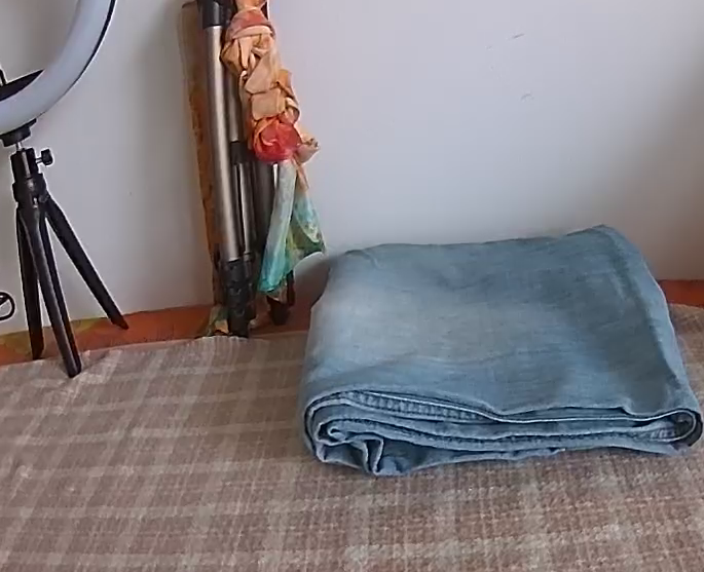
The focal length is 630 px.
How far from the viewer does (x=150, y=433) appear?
44.4 cm

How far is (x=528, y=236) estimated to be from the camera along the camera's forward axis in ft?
1.92

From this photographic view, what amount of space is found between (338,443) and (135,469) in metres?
0.16

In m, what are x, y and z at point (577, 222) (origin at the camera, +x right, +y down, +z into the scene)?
(0.210, -0.065, 0.576)

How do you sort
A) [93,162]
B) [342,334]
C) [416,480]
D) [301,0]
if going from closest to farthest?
[416,480], [342,334], [301,0], [93,162]

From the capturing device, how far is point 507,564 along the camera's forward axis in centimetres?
29.2

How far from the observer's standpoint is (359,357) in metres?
0.41

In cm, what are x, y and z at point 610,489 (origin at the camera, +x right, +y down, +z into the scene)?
(14.8, 11.6, 33.0)

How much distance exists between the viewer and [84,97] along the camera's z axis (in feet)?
1.83

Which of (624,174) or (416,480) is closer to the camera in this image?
(416,480)

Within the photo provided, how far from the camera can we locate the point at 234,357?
0.53 meters

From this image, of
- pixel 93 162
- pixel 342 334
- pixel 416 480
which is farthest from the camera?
pixel 93 162

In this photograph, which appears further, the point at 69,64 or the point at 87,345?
the point at 87,345

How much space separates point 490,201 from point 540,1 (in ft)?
0.63

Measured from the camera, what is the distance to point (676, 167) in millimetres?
543

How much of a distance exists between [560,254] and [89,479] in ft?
1.32

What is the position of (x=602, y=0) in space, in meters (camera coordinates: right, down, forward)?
(0.204, -0.261, 0.490)

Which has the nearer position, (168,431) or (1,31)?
(168,431)

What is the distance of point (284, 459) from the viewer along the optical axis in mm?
397

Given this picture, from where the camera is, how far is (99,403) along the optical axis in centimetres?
49.4

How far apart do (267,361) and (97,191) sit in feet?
0.86

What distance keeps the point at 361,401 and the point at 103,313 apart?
0.41m

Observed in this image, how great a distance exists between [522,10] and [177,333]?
1.402 feet
